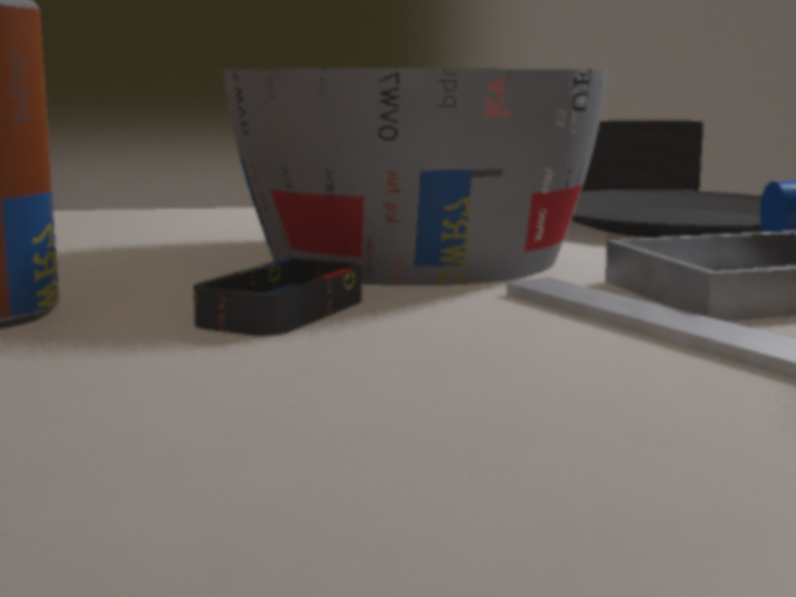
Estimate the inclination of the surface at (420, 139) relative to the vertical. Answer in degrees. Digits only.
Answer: 11
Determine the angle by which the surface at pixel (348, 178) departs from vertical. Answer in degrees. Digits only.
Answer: 14
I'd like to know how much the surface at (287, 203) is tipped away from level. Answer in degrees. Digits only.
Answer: 74
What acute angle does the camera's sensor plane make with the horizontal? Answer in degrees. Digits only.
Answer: 78
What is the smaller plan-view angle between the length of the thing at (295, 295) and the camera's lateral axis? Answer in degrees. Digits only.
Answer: 64
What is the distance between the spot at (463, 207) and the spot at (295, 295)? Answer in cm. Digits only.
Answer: 10.1
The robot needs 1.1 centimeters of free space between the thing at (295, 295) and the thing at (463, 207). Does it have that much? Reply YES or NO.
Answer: YES.
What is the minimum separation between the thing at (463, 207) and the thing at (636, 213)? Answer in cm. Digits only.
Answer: 3.6
